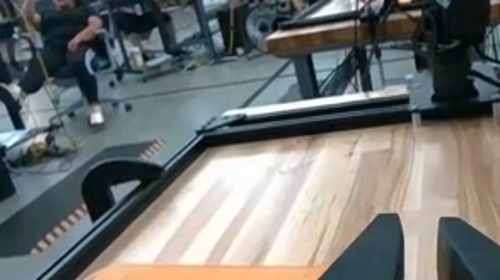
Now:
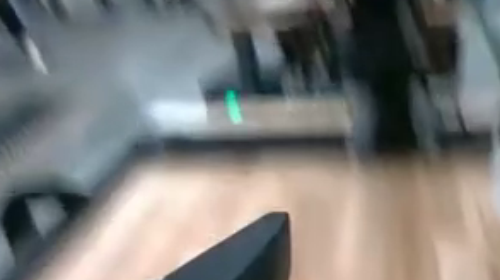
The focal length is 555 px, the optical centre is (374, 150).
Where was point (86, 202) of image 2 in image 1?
[161, 179]
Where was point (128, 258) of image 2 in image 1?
[205, 222]
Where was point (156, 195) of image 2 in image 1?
[226, 169]
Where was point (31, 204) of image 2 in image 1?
[113, 187]
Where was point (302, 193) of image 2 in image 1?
[369, 157]
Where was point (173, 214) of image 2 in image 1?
[244, 185]
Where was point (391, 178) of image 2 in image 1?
[458, 136]
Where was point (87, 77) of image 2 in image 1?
[159, 122]
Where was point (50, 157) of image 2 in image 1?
hidden
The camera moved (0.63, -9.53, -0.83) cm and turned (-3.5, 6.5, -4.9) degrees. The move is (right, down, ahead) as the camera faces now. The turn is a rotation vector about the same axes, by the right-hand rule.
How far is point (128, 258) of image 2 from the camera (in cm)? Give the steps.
Same point in image 1: (205, 222)
Lens distortion: small
With the camera's turn undone = (205, 222) rotated by (3.5, -6.5, 4.9) degrees = (130, 172)
Parallax in y = 172 - 258 = -86 px
Pixels from centre = 172 - 150 = 22 px
Depth = (focal length × move down - pixels from centre × move ahead) / parallax = (555 × (-9.53) - 22 × (-0.83)) / (-86) = (-5289.15 - (-18.26)) / (-86) = -5270.89 / (-86) = 61.3 cm
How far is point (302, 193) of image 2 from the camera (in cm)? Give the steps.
Same point in image 1: (369, 157)
Lens distortion: small
With the camera's turn undone = (369, 157) rotated by (3.5, -6.5, 4.9) degrees = (307, 120)
Parallax in y = 120 - 193 = -73 px
Pixels from centre = 120 - 150 = -30 px
Depth = (focal length × move down - pixels from centre × move ahead) / parallax = (555 × (-9.53) - (-30) × (-0.83)) / (-73) = (-5289.15 - 24.9) / (-73) = -5314.05 / (-73) = 72.8 cm
